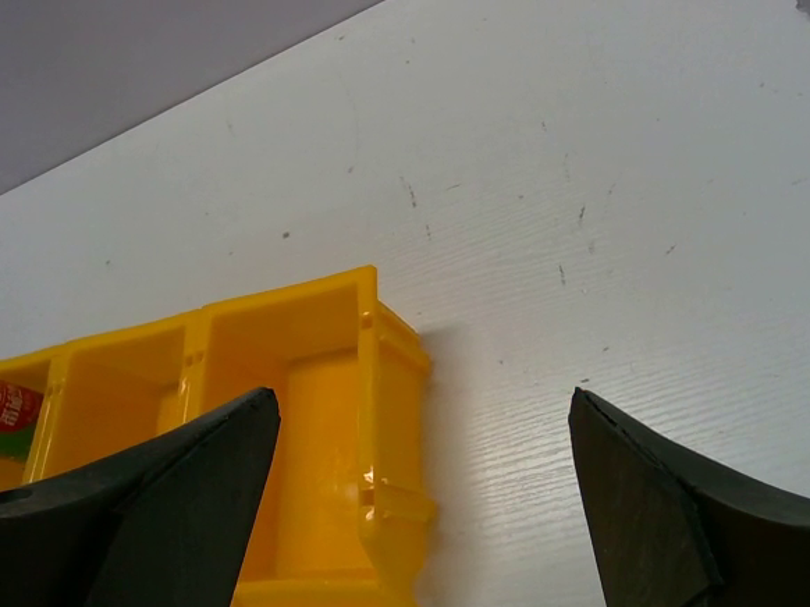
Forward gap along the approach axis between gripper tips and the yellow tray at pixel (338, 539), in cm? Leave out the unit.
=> 3.4
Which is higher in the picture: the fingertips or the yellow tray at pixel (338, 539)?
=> the fingertips
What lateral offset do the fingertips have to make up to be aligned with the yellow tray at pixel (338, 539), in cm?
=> 5.9 to the left
